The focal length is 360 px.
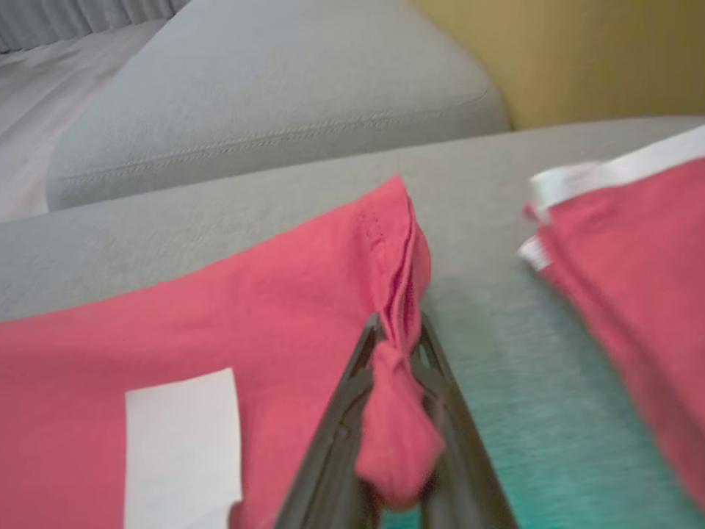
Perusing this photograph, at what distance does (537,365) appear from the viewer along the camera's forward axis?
117mm

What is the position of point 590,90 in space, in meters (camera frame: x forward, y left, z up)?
(0.361, -0.246, 0.181)

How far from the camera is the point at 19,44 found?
2.973m

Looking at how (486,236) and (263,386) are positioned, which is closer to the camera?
(263,386)

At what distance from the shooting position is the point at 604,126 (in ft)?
0.805

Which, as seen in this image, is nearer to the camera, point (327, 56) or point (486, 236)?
point (486, 236)

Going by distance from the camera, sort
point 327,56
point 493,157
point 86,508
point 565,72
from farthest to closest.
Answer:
1. point 327,56
2. point 565,72
3. point 493,157
4. point 86,508

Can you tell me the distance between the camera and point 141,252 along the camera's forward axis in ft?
0.681

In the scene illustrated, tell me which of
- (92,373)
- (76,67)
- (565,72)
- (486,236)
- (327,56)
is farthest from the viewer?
(76,67)

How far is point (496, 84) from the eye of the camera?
47.0 cm

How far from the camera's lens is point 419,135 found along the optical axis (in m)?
0.405

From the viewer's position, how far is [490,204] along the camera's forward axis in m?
0.188

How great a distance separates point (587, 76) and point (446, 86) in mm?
147

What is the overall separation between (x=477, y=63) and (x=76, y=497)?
1.798ft

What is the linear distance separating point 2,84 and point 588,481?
3.221 metres

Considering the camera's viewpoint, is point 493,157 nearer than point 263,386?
No

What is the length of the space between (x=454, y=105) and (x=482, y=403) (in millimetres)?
380

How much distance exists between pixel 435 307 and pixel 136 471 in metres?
0.114

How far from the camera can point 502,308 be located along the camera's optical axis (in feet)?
0.449

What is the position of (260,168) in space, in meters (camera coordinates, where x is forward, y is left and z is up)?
(0.402, 0.095, 0.100)

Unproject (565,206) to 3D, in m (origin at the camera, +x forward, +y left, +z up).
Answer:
(0.121, -0.074, 0.021)

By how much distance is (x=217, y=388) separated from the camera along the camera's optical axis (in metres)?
0.124

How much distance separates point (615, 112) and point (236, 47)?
47.9 cm
